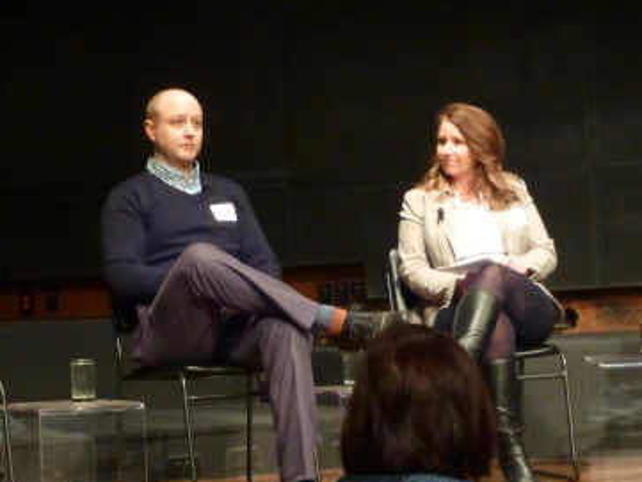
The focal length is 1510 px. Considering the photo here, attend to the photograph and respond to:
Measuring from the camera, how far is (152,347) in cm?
399

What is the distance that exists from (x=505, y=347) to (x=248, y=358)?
2.51 feet

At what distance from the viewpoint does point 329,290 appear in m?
6.33

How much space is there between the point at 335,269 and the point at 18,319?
143 centimetres

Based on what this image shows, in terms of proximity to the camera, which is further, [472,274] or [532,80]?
[532,80]

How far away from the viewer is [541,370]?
551 cm

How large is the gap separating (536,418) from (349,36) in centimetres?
199

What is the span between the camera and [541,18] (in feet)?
21.0

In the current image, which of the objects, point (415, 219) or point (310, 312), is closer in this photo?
point (310, 312)

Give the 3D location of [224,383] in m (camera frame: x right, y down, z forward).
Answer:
(-0.35, 0.51, 5.44)

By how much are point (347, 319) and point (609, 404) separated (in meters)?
1.42

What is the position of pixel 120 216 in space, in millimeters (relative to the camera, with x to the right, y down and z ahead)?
(-563, -70, 4231)

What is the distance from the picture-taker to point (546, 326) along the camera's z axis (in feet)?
14.5

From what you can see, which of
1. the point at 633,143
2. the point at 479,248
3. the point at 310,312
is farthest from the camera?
the point at 633,143

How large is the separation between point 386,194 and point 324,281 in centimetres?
46

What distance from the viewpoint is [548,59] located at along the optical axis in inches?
251

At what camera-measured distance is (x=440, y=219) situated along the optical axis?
4.62 meters

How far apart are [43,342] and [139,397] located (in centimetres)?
41

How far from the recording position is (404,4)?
6.50 m

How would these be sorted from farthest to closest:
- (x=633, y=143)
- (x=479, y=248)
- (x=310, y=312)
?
1. (x=633, y=143)
2. (x=479, y=248)
3. (x=310, y=312)

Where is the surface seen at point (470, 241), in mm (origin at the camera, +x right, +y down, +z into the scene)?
(457, 0, 4599)

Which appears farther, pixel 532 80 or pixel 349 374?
pixel 532 80

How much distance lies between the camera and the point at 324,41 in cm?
654
